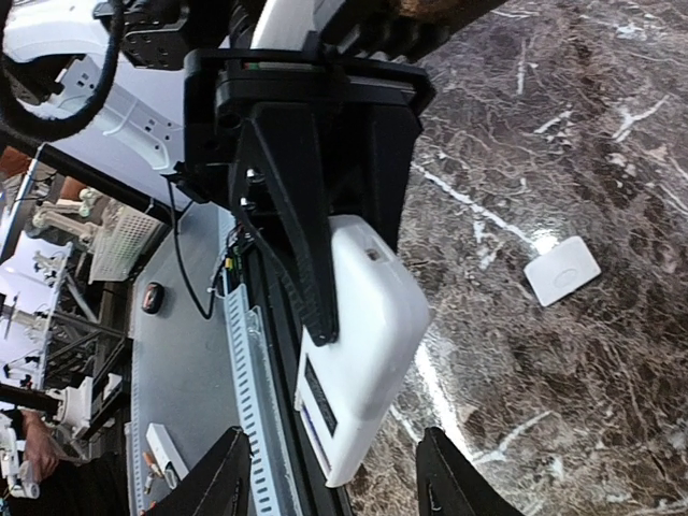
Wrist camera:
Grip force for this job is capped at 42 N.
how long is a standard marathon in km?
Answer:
about 42.2 km
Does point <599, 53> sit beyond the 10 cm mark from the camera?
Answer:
Yes
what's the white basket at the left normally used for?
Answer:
It's used for holding and carrying loose items.
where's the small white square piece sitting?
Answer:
on the brown tabletop
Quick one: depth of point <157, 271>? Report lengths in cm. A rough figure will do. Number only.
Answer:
77
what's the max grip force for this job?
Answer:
The grip force is capped at 42 N.
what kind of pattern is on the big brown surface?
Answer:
marble-like with white veins
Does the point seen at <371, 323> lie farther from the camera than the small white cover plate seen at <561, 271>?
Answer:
No
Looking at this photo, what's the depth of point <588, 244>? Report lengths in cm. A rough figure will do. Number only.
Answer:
22
